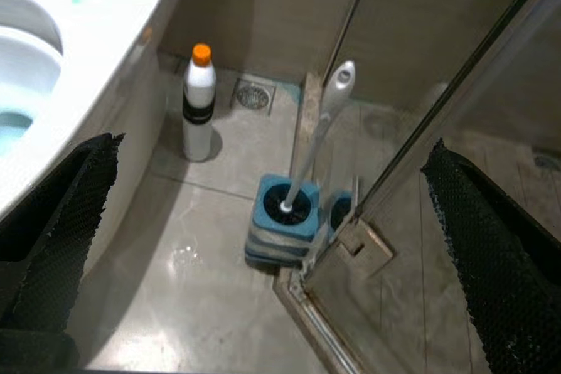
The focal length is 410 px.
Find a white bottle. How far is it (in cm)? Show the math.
Pixel: (199, 74)
Endpoints: (182, 101), (214, 103)
Size in the image = √((214 - 182)² + (103 - 101)²) = 32 px
Physical size ≈ 5.8 cm
Depth = focal length · physical size / size in the image = 410 · 5.8 / 32 = 74.3 cm
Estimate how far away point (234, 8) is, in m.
0.90
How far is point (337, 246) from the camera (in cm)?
52.8
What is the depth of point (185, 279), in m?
0.74
